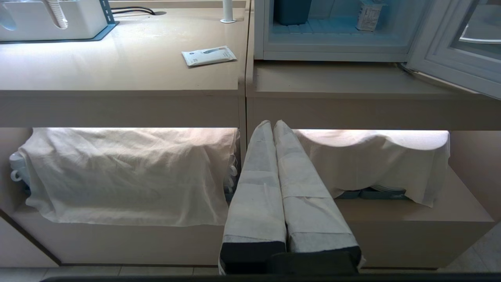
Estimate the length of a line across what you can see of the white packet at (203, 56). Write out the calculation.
True span ≈ 12.1 cm
Edge pixels: (185, 59), (232, 52)
Span in the image = √((232 − 185)² + (59 − 52)²) = 48 px
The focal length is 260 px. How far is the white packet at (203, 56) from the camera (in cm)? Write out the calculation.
Distance = focal length × true span ÷ span in the image = 260 × 12.1 ÷ 48 = 65.5 cm
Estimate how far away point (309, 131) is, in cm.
80.8
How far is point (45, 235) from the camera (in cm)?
94.0
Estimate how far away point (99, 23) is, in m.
0.788
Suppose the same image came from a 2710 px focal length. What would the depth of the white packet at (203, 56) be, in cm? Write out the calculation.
Distance = focal length × true span ÷ span in the image = 2710 × 12.1 ÷ 48 = 683.1 cm
